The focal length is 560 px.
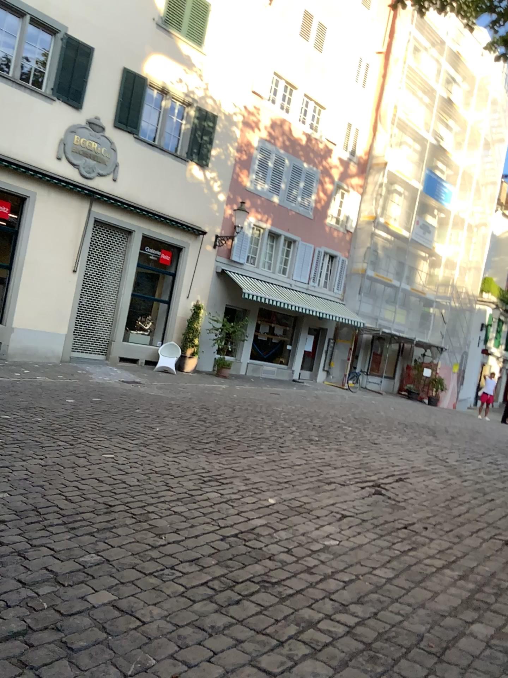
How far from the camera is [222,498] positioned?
4.60 meters

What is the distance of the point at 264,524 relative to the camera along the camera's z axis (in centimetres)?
407

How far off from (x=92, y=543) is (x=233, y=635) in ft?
4.02

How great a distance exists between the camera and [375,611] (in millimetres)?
2824

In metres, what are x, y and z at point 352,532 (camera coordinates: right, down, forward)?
(0.71, 1.45, 4.05)

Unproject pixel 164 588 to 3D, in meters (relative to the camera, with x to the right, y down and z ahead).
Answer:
(-0.45, 1.31, 2.87)

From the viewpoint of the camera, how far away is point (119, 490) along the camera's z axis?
4492mm

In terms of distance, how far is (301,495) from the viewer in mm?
4941

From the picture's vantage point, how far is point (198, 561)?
326 cm

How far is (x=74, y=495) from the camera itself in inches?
166

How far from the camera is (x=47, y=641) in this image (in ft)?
7.52

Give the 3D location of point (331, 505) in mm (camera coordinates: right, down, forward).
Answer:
(650, 1457, 4703)

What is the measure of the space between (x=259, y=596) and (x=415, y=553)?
4.38ft

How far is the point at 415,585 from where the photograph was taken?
10.5 feet
